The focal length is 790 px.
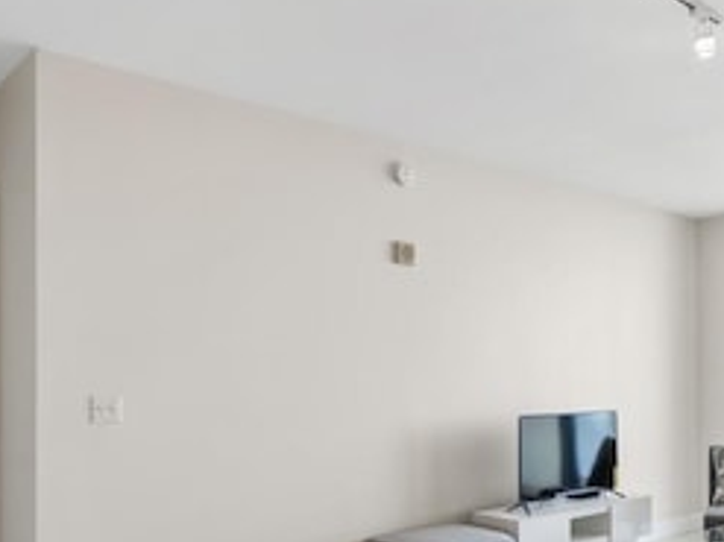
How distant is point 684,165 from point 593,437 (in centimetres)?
189

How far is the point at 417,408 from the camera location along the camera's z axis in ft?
15.2

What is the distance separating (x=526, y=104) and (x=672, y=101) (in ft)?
2.40

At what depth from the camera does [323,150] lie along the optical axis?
14.8 ft

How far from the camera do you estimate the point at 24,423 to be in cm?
368

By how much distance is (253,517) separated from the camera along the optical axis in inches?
157

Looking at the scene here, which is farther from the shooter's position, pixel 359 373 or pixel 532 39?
pixel 359 373

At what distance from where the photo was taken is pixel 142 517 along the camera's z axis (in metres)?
3.73

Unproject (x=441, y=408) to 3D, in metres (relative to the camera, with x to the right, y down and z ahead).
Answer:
(0.49, 0.84, 4.72)

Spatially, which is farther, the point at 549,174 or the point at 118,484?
the point at 549,174

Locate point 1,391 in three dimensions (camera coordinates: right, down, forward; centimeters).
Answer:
(-161, 59, 402)

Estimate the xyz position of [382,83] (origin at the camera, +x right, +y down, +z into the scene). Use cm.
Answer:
(14, -85, 392)

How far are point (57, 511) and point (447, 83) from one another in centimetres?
255

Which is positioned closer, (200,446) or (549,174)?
(200,446)

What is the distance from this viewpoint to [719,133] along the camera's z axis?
14.1 feet

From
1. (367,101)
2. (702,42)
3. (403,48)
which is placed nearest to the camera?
(702,42)

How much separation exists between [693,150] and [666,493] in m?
2.87

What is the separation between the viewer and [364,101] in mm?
4159

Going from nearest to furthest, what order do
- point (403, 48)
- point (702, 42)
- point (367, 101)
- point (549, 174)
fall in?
1. point (702, 42)
2. point (403, 48)
3. point (367, 101)
4. point (549, 174)

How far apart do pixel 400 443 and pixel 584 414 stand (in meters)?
1.36

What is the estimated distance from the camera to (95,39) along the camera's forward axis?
145 inches

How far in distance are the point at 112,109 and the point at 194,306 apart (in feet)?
2.99

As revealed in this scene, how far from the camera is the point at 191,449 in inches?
153
